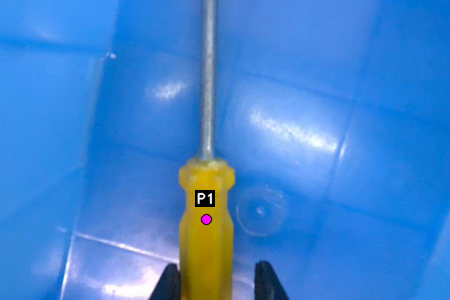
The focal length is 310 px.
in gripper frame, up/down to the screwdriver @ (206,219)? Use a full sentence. From the hand camera's perspective, the screwdriver @ (206,219) is offset from the gripper centerline by 2.1 centimetres up.
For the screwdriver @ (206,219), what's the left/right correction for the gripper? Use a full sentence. The left/right displacement of the screwdriver @ (206,219) relative to the tool tip is 0.1 centimetres to the right.
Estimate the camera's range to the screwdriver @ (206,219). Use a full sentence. Relative to the camera, the screwdriver @ (206,219) sits at a depth of 8.7 centimetres.
